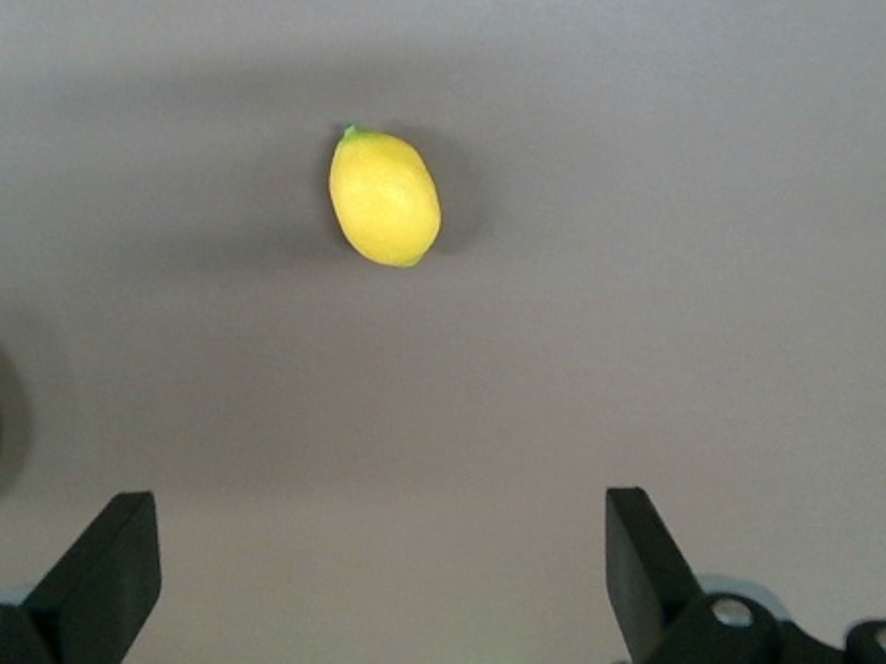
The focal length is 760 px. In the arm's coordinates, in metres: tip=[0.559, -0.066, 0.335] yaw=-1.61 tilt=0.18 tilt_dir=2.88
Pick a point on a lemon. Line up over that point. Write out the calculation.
Lemon: at (382, 190)
Spot straight below the gripper: (430, 176)
Offset right in the image: about -0.027 m
Offset up in the image: about -0.004 m
Image right, in the arm's axes = (cos(yaw), sin(yaw)) = (cos(-1.61), sin(-1.61)) = (-0.039, -0.999)
Image up, in the arm's axes = (-sin(yaw), cos(yaw)) = (0.999, -0.039)
Move = offset right * image right + offset up * image up = -0.027 * (-0.039, -0.999) + (-0.004) * (0.999, -0.039) = (-0.003, 0.027) m
New position = tip + move = (0.559, -0.066) + (-0.003, 0.027) = (0.556, -0.039) m
Length of the move = sqrt((-0.003)^2 + 0.027^2) = 0.027 m
Lined up already (within 0.02 m)? 0.027 >= 0.02, so no
